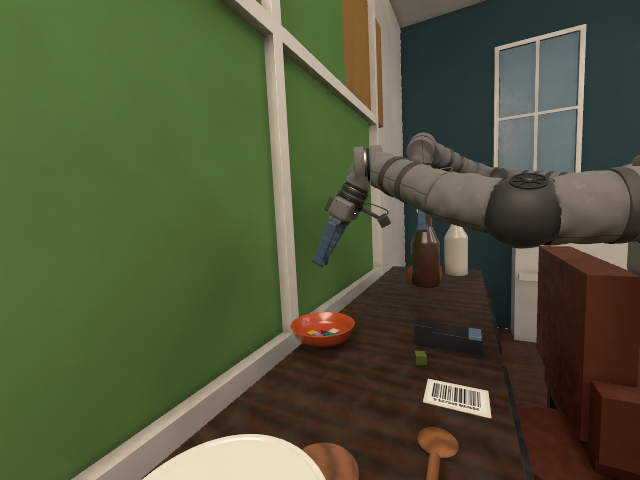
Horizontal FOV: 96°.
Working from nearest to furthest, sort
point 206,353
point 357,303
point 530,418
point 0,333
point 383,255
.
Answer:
point 0,333, point 206,353, point 357,303, point 530,418, point 383,255

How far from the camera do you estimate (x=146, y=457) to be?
1.698ft

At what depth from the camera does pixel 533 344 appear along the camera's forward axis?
2453 mm

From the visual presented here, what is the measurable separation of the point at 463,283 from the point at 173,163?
125.7 cm

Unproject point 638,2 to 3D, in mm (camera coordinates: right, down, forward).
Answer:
(2378, -1773, 2164)

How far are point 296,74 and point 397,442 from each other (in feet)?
3.614

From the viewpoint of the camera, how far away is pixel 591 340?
93.3 cm

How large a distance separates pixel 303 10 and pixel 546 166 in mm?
2479

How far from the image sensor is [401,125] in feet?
9.777

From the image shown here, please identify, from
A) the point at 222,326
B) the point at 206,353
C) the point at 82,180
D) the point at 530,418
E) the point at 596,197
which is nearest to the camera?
the point at 596,197

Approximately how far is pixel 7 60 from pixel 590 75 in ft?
11.185

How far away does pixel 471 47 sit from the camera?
266.5 centimetres

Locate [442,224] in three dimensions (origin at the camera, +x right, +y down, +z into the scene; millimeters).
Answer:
(1243, -157, 2942)

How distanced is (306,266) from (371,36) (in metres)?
1.570

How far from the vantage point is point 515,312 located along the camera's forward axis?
2526 millimetres

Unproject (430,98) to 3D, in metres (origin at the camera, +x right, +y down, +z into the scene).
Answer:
(1.091, -1.398, 2.864)

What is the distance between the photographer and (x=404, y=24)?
9.382 ft

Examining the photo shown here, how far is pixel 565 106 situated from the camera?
7.893 ft

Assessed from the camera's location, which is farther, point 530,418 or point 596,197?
point 530,418

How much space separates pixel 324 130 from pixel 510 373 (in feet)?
6.914

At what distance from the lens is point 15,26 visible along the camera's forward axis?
15.45 inches

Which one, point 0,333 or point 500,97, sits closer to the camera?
point 0,333

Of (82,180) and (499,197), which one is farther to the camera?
(82,180)
